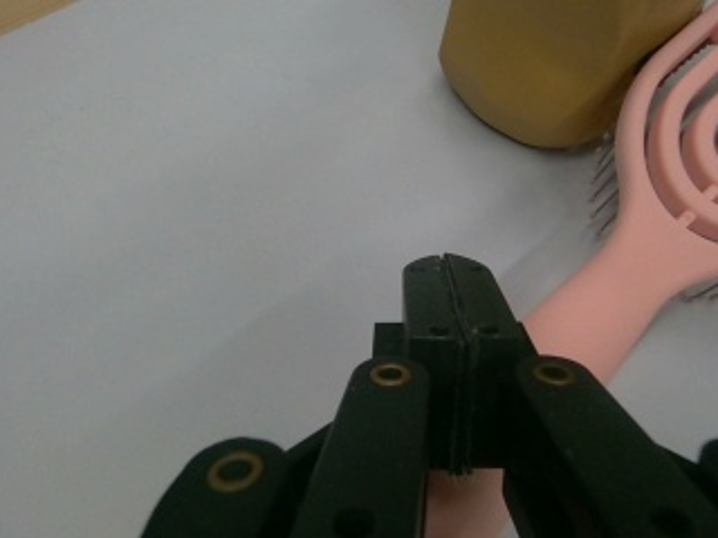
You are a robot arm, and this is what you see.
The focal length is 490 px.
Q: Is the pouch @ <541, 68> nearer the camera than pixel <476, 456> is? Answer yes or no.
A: no
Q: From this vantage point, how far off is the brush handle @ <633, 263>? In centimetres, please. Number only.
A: 11.6
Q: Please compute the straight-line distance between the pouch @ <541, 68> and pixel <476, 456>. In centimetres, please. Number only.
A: 11.2
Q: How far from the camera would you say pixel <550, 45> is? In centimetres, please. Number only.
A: 13.3
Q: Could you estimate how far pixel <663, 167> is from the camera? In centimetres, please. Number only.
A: 12.3
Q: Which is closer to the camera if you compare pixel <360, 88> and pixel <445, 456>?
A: pixel <445, 456>
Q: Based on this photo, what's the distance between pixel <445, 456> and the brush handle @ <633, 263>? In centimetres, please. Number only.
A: 7.2
